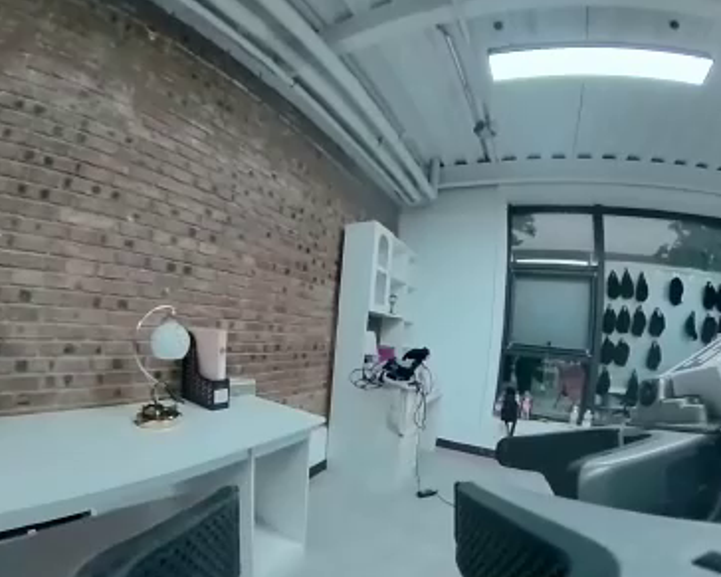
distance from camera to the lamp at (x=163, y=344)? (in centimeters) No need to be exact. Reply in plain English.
Measured from the camera, the lamp at (x=163, y=344) is 85 centimeters away.
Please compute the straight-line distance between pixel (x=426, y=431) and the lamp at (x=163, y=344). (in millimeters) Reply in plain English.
The Euclidean distance from pixel (x=426, y=431) to the lamp at (x=163, y=344) measures 2380 millimeters.
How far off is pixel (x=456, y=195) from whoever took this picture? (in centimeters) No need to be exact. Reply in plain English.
Pixel (x=456, y=195) appears at a camera distance of 308 centimeters.
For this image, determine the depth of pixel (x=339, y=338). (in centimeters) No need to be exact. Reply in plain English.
The distance between the lens and pixel (x=339, y=338) is 212 centimeters.
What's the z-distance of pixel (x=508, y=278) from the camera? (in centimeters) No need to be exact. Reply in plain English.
The depth of pixel (x=508, y=278) is 280 centimeters.
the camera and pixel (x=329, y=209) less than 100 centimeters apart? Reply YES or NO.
NO.
